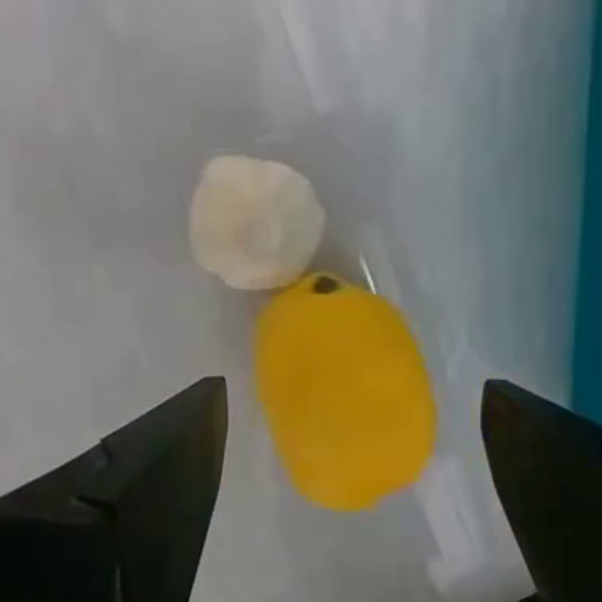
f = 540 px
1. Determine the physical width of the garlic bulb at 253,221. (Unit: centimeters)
3.4cm
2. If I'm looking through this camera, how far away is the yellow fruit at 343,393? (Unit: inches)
4.8in
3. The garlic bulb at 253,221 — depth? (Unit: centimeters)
12.3cm
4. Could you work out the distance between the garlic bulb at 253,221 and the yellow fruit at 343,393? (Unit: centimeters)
4.4cm
